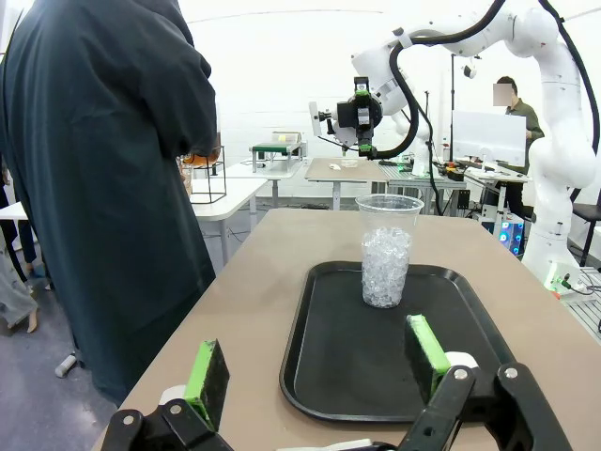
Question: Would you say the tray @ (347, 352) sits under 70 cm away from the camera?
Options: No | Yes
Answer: Yes

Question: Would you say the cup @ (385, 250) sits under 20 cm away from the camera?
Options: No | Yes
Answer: No

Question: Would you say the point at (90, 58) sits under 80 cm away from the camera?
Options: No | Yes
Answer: Yes

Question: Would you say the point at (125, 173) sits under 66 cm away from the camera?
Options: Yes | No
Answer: Yes

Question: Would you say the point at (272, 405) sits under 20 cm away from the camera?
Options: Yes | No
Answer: No

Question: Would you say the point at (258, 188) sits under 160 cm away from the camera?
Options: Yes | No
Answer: Yes

